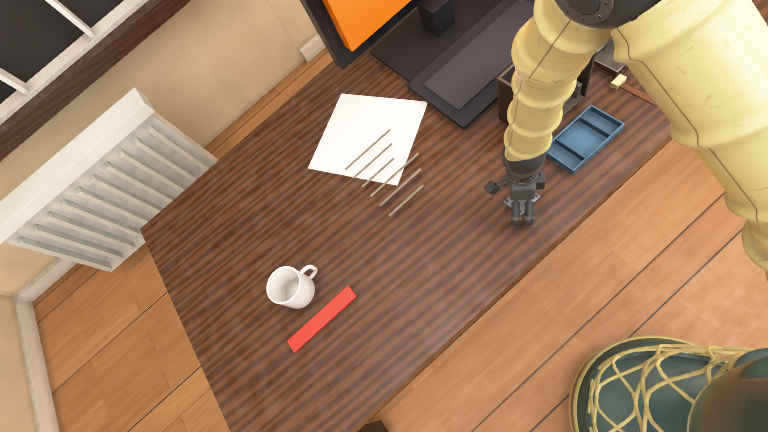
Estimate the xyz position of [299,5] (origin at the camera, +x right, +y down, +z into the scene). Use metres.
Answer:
(-0.521, -1.298, 2.354)

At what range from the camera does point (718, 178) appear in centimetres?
40.0

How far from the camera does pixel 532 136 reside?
0.615m

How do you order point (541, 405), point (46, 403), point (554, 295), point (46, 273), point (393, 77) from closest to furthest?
point (393, 77), point (541, 405), point (554, 295), point (46, 403), point (46, 273)

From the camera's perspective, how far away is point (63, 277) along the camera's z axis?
98.68 inches

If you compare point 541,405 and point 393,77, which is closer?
point 393,77

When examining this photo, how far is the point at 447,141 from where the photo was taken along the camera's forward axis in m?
1.123

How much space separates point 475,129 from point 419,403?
1.137 meters

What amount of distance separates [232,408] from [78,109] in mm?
1882

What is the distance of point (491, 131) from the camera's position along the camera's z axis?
1.092 m

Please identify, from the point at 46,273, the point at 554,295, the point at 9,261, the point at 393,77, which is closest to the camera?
the point at 393,77

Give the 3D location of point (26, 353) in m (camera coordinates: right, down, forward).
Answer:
(-2.081, 0.800, 2.222)

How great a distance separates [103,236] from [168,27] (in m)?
1.152

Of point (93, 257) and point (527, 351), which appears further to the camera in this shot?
point (93, 257)

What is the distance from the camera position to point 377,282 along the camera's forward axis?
1018 millimetres

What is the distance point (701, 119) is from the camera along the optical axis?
1.144 feet

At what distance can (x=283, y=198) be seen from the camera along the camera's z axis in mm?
1224

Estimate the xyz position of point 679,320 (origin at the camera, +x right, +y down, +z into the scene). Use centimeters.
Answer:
(110.4, 39.0, 142.5)

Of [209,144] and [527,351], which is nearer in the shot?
[527,351]

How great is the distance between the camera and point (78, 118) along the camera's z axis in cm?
202.0

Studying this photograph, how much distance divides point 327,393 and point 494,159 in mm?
752

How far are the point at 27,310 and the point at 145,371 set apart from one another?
1093 millimetres

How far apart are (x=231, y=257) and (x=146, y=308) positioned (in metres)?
1.403
